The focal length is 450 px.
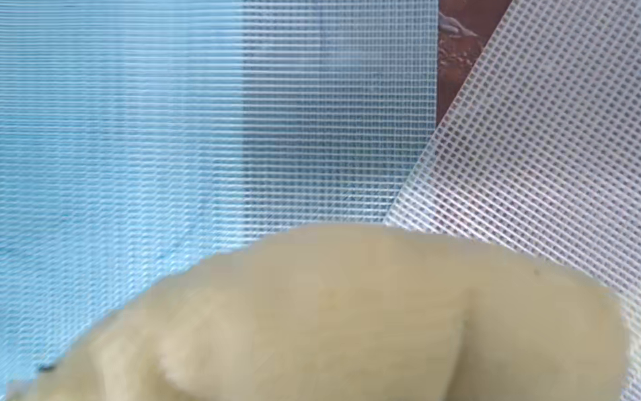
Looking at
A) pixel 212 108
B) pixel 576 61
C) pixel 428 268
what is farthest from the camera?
pixel 212 108

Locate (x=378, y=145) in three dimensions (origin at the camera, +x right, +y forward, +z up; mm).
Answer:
(26, 198, 23)

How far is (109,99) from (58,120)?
0.027 metres

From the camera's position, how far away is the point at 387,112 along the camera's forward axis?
19.5 centimetres

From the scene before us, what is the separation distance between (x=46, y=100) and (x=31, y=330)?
0.340ft

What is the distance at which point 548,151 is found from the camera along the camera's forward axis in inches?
7.31

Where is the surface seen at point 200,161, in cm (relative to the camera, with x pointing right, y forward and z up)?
(-5.4, 21.1, 1.8)

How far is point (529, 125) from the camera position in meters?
0.186

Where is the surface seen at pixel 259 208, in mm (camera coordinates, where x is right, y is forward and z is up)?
(-27, 210, -2)

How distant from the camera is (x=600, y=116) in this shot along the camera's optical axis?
180mm

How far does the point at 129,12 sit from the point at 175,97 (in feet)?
0.140

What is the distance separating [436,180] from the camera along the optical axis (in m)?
0.195

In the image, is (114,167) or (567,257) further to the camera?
(114,167)

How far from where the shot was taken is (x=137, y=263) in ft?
0.731

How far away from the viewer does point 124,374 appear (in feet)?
0.281

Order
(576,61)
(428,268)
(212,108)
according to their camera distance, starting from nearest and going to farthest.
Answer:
1. (428,268)
2. (576,61)
3. (212,108)

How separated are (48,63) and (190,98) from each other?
7.1cm

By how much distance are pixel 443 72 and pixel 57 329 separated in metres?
0.214

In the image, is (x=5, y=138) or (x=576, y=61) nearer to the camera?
(x=576, y=61)

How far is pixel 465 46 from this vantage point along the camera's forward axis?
18.6 cm

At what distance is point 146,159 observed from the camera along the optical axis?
0.216 meters

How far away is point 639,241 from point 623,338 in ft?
0.398
